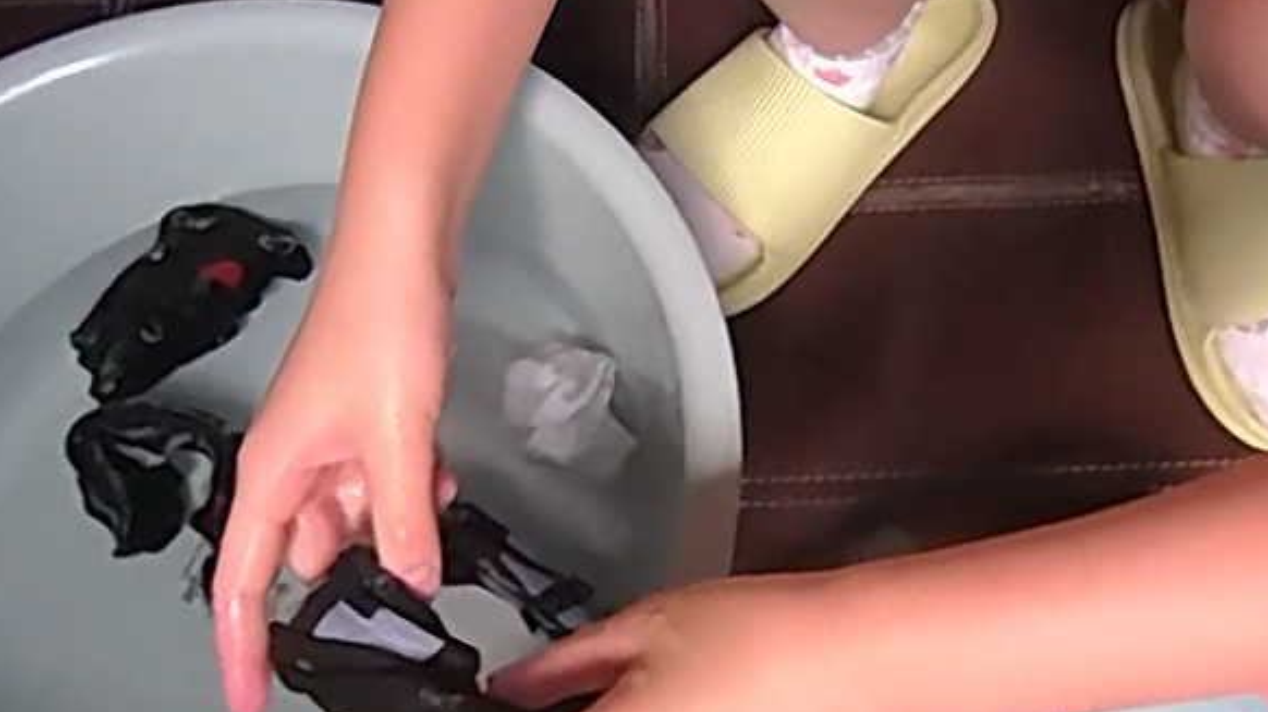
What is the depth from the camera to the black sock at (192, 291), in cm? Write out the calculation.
Edges: (88, 393), (295, 227)
Actual size across the view ~ 12.2 cm
Apparent size = sqrt((295 - 88)**2 + (393 - 227)**2) = 265 px
Focal length ~ 1210 px
Depth = focal length * actual size / apparent size = 1210 * 12.2 / 265 = 55.7 cm
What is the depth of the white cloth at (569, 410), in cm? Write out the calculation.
Edges: (574, 340), (574, 471)
Actual size across the view ~ 5.7 cm
Apparent size = 471 - 340 = 131 px
Depth = focal length * actual size / apparent size = 1210 * 5.7 / 131 = 52.6 cm
